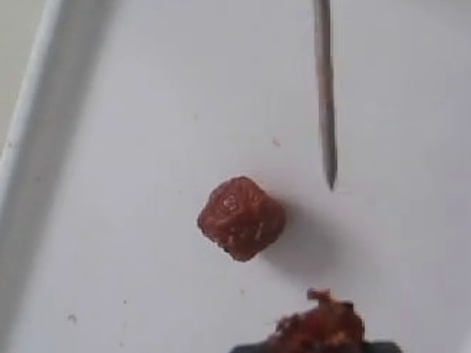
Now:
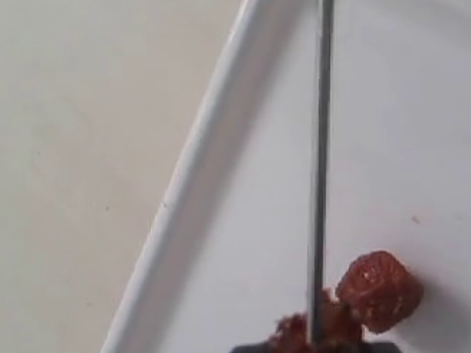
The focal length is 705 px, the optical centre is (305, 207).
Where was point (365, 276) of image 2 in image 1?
[224, 204]
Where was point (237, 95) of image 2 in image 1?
[78, 19]
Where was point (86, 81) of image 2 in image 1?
out of view
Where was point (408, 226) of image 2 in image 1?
[269, 149]
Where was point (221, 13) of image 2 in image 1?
out of view
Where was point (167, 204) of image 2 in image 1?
[13, 143]
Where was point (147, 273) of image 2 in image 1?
out of view
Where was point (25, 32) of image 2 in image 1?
out of view
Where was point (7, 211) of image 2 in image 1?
out of view
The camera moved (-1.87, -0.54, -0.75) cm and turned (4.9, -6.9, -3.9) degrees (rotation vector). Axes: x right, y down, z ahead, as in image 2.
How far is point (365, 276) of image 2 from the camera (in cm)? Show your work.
Match in image 1: (224, 204)
Lens distortion: small
Corrected for the turn = (224, 204) rotated by (-4.9, 6.9, 3.9) degrees = (307, 262)
Parallax in x = 307 - 365 = -58 px
Pixels from centre = 307 - 305 = 2 px
Depth = (focal length * move right - pixels from centre * move ahead) / parallax = (705 * (-1.87) - 2 * (-0.75)) / (-58) = (-1318.35 - (-1.5)) / (-58) = -1316.85 / (-58) = 22.7 cm
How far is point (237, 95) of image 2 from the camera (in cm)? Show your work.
Match in image 1: (78, 19)
Lens distortion: small
Corrected for the turn = (78, 19) rotated by (-4.9, 6.9, 3.9) degrees = (183, 75)
Parallax in x = 183 - 237 = -54 px
Pixels from centre = 183 - 305 = -122 px
Depth = (focal length * move right - pixels from centre * move ahead) / parallax = (705 * (-1.87) - (-122) * (-0.75)) / (-54) = (-1318.35 - 91.5) / (-54) = -1409.85 / (-54) = 26.1 cm
